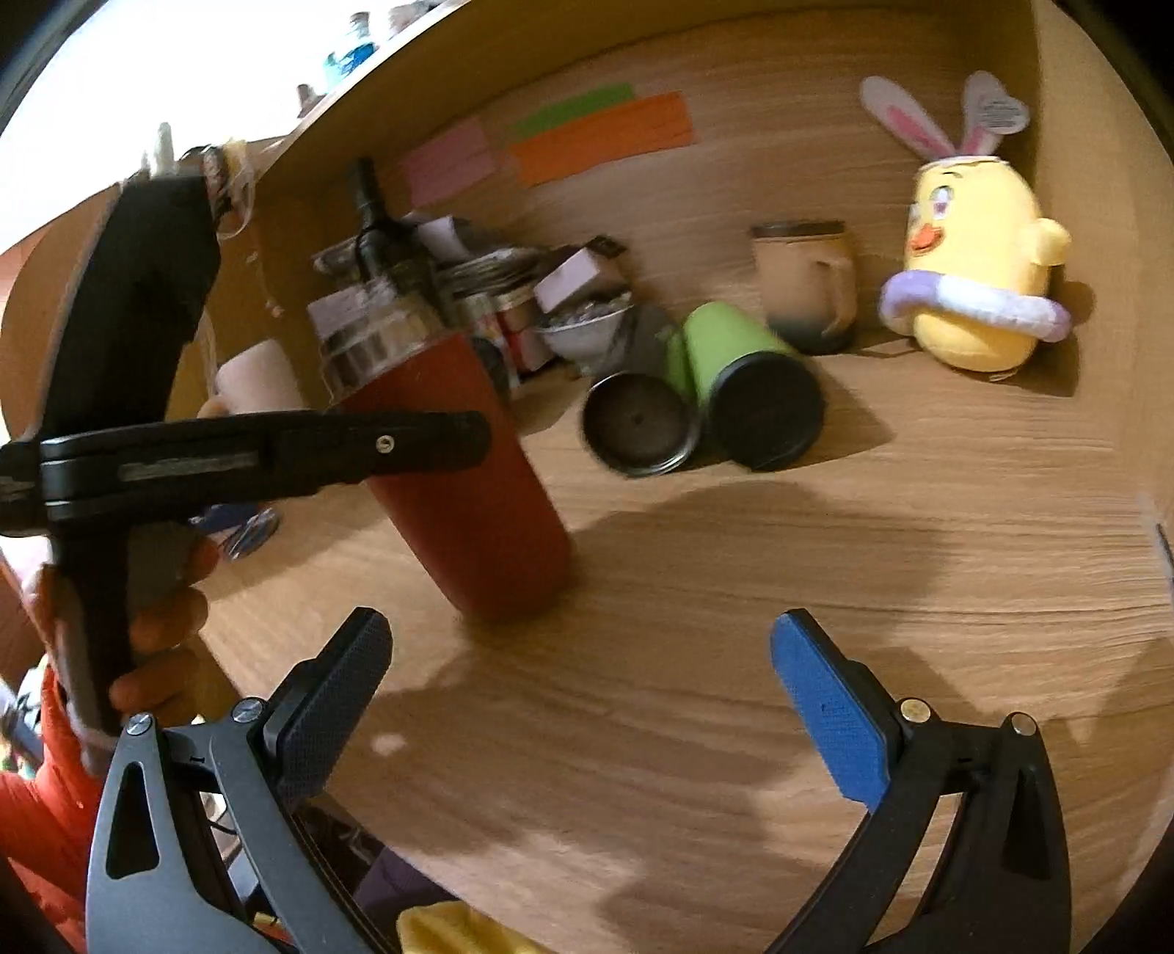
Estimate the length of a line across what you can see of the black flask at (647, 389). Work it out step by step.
Physical size ≈ 6.0 cm
Edges: (585, 401), (692, 381)
Size in pixels = √((692 − 585)² + (401 − 381)²) = 109 px
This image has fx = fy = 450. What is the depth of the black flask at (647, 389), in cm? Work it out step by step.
Distance = focal length × physical size ÷ size in pixels = 450 × 6.0 ÷ 109 = 24.8 cm
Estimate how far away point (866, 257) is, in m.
0.330
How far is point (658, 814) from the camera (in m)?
0.100
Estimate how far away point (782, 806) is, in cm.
9.1
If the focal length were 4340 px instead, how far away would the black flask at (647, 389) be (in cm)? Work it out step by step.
Distance = focal length × physical size ÷ size in pixels = 4340 × 6.0 ÷ 109 = 238.9 cm
